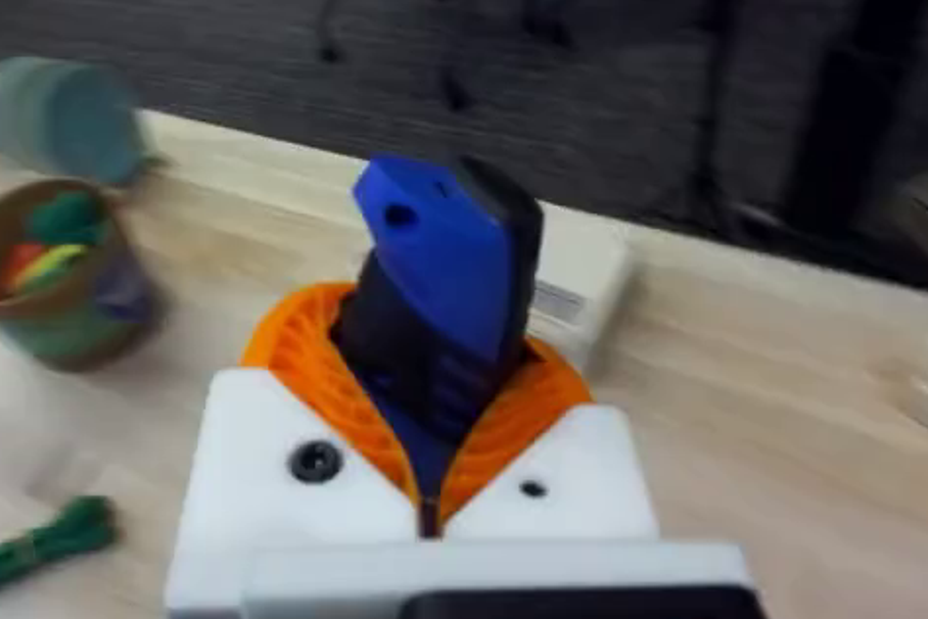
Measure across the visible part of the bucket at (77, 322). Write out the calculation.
Physical size ≈ 11.5 cm
Edge pixels: (3, 332), (117, 218)
Size in pixels = sqrt((117 - 3)^2 + (332 - 218)^2) = 161 px
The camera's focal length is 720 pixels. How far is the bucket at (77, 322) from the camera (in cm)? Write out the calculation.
Distance from the camera = focal length * physical size / size in pixels = 720 * 11.5 / 161 = 51.4 cm
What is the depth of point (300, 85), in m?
2.497
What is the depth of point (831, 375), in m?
0.492
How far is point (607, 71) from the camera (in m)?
2.286
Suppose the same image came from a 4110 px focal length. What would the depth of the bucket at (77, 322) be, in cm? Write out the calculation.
Distance from the camera = focal length * physical size / size in pixels = 4110 * 11.5 / 161 = 293.6 cm
